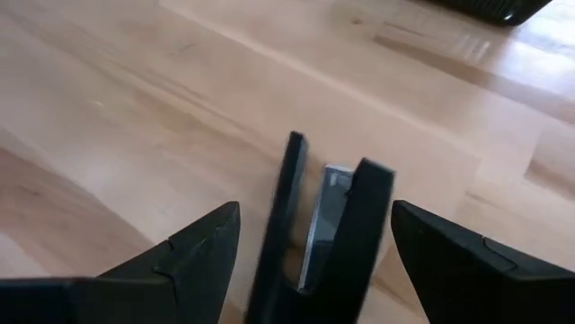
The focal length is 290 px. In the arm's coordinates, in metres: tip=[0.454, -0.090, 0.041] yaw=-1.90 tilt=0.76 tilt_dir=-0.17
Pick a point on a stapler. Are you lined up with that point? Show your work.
Stapler: at (316, 236)
Spot straight below the gripper: (325, 225)
Offset right in the image ≈ -0.005 m
Offset up in the image ≈ -0.005 m
Image right, in the arm's axes = (cos(yaw), sin(yaw)) = (cos(-1.90), sin(-1.90)) = (-0.323, -0.946)
Image up, in the arm's axes = (-sin(yaw), cos(yaw)) = (0.946, -0.323)
Move = offset right · image right + offset up · image up = -0.005 · (-0.323, -0.946) + (-0.005) · (0.946, -0.323) = (-0.003, 0.006) m
Goal = tip + move = (0.454, -0.090) + (-0.003, 0.006) = (0.451, -0.084) m
Length of the move = √((-0.003)² + 0.006²) = 0.007 m
Lined up (within 0.02 m)? 0.007 < 0.02, so yes
